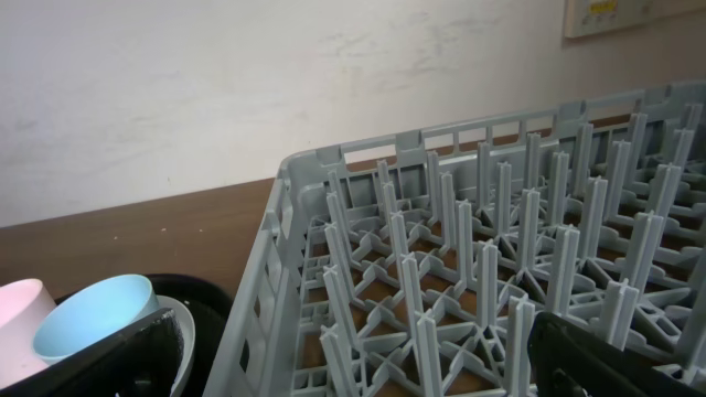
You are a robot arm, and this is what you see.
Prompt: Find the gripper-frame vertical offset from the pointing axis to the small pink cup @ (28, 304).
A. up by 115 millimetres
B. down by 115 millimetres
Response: B

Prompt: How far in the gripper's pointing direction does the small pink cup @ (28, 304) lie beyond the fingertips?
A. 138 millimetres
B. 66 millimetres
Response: A

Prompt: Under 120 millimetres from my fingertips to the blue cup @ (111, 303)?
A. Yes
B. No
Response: B

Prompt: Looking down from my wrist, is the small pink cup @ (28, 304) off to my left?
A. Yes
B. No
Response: A

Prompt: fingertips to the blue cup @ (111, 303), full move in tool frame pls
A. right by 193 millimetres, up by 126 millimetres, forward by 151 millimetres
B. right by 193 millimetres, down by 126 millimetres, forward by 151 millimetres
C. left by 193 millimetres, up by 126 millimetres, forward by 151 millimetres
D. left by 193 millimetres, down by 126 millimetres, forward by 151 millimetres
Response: D

